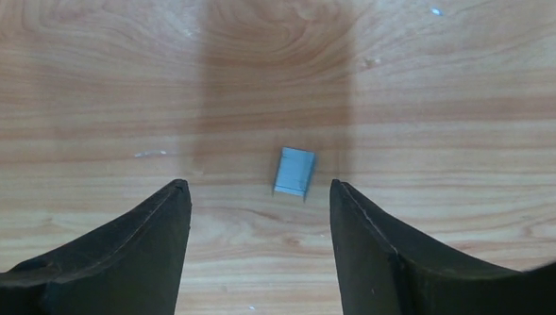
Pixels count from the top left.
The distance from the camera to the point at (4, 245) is 17.5cm.
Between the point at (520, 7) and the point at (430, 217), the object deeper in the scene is the point at (430, 217).
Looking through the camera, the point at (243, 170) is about 15.6cm away.
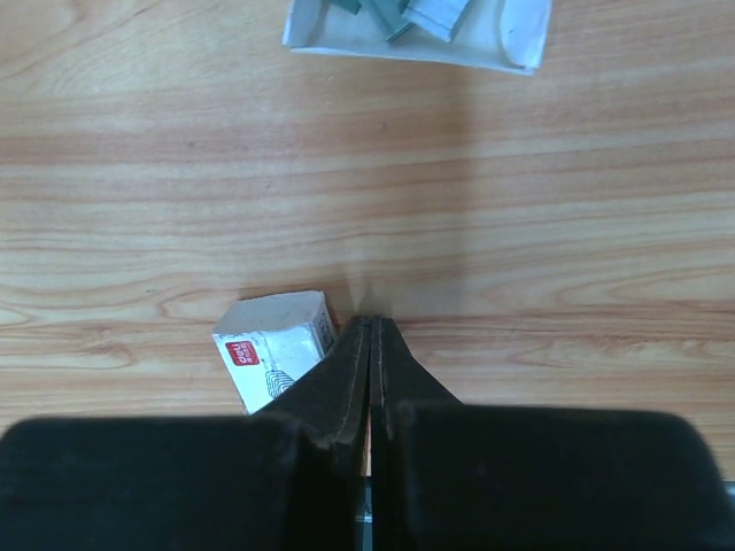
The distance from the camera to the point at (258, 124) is 12.7cm.
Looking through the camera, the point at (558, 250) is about 13.4cm away.
